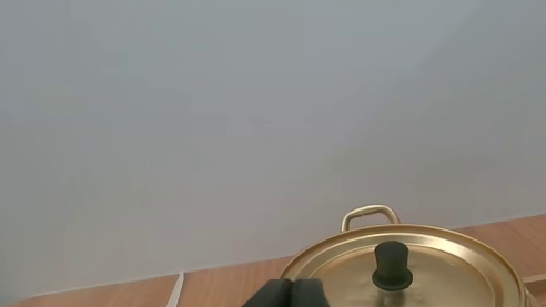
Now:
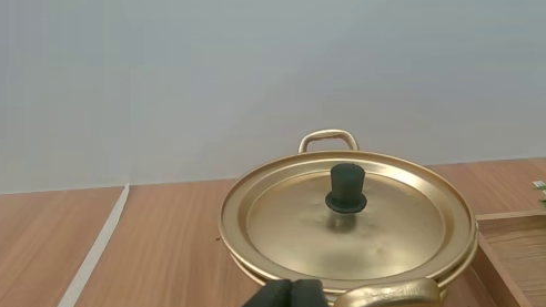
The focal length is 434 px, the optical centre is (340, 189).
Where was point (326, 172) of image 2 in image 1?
[371, 248]
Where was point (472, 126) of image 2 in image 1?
[510, 185]
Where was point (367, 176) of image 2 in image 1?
[412, 249]
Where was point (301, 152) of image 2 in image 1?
[344, 230]
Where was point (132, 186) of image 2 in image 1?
[186, 273]
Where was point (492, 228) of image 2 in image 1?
[544, 290]
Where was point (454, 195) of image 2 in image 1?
[499, 262]
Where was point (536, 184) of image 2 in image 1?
out of view
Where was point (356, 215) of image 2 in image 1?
[404, 292]
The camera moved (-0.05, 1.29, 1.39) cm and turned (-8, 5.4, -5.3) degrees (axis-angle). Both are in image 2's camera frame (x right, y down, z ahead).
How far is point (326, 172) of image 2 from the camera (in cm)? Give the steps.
In image 1: (371, 248)
Lens distortion: small
Without the rotation = (371, 248) rotated by (8, -5.4, 5.3) degrees = (327, 188)
Parallax in y = 188 - 172 = 16 px
Pixels from centre = 188 - 189 = -1 px
Depth = (focal length × move down - pixels from centre × move ahead) / parallax = (434 × 1.29 - (-1) × 1.39) / 16 = (559.86 - (-1.39)) / 16 = 561.25 / 16 = 35.1 cm
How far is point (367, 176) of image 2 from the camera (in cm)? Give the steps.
In image 1: (412, 249)
Lens distortion: small
Without the rotation = (412, 249) rotated by (8, -5.4, 5.3) degrees = (367, 192)
Parallax in y = 192 - 176 = 16 px
Pixels from centre = 192 - 189 = 3 px
Depth = (focal length × move down - pixels from centre × move ahead) / parallax = (434 × 1.29 - 3 × 1.39) / 16 = (559.86 - 4.17) / 16 = 555.69 / 16 = 34.7 cm
